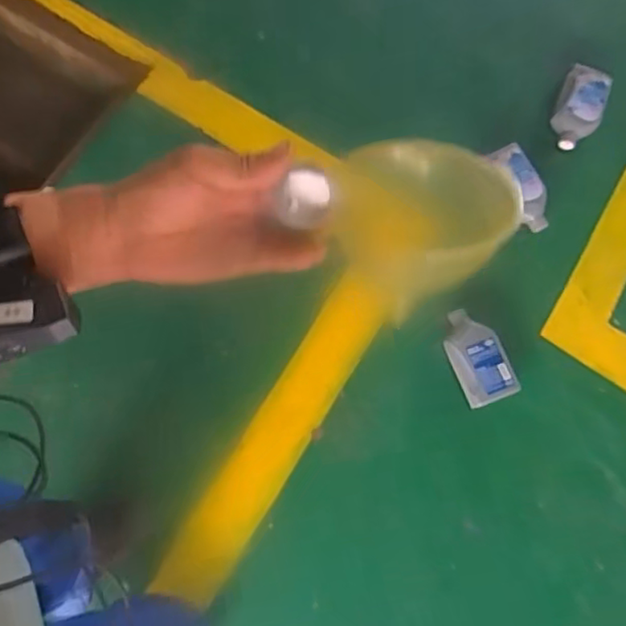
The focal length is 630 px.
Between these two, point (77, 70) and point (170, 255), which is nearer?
point (170, 255)

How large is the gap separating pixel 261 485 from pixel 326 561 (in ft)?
0.975

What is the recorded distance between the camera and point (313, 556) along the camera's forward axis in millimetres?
1459

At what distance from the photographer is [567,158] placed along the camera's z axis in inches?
62.35

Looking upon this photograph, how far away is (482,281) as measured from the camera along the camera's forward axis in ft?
4.775

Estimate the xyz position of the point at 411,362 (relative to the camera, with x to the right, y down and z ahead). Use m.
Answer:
(0.218, 0.110, 1.411)

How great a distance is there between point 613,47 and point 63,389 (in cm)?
154.8

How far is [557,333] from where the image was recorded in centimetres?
147.7

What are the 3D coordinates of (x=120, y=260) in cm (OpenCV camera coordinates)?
(-12.1, -3.3, 38.6)

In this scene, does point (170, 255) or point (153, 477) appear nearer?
point (170, 255)

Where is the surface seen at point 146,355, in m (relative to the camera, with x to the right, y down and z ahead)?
(-0.375, 0.096, 1.389)

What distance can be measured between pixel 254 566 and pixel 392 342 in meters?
0.600

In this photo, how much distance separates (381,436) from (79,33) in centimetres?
129.4

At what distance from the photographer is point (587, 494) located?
1384mm

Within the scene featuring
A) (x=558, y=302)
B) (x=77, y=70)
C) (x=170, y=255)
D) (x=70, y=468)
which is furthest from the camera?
(x=77, y=70)

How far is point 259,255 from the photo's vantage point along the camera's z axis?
41.4 cm

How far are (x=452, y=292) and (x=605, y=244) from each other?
44.4 centimetres

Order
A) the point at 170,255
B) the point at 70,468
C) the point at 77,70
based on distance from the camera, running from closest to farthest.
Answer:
the point at 170,255 < the point at 70,468 < the point at 77,70

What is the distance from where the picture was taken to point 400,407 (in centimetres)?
142.8

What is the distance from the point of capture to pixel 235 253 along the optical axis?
41.1 cm

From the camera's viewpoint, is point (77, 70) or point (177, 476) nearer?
point (177, 476)

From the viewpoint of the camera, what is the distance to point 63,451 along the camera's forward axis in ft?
4.383

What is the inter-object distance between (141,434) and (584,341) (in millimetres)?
1032
